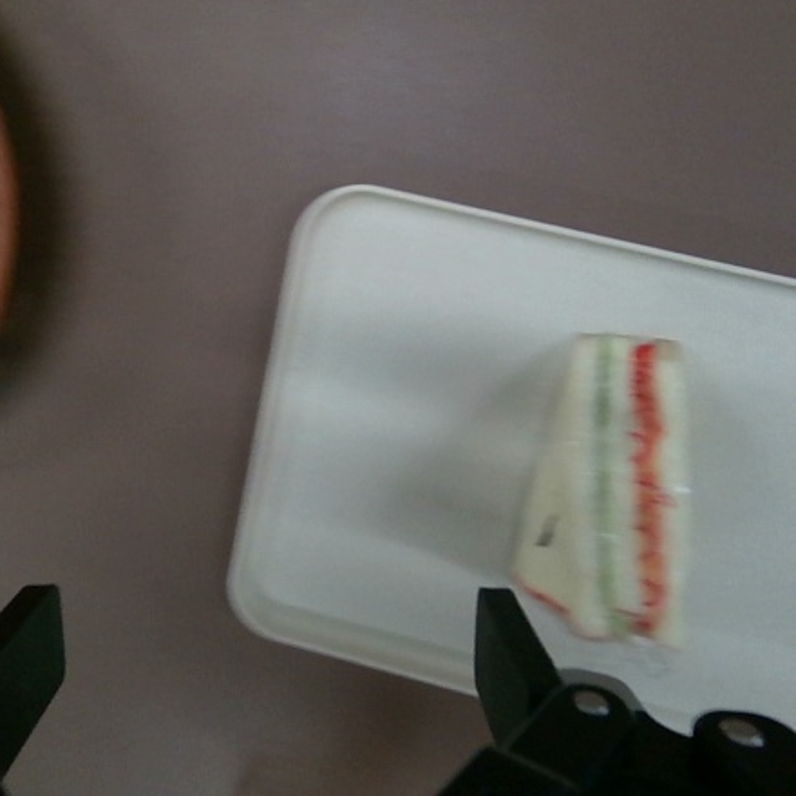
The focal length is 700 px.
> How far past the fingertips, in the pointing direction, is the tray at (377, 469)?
~22.1 cm
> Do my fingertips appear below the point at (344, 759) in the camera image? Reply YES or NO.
NO
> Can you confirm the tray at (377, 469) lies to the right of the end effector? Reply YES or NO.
YES
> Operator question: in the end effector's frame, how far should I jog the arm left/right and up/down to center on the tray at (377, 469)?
4.1 cm to the right, 3.9 cm down
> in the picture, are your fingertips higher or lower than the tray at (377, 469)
lower
